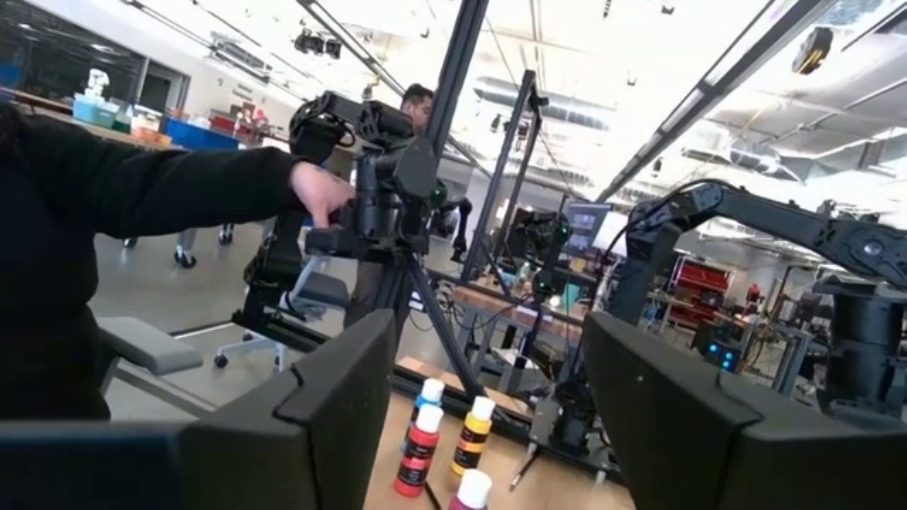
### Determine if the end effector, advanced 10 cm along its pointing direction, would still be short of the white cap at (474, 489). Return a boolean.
true

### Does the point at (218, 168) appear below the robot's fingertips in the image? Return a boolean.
False.

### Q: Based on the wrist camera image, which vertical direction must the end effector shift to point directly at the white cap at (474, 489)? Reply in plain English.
It has to go down to point at the white cap at (474, 489).

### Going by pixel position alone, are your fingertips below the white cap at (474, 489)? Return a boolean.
False.

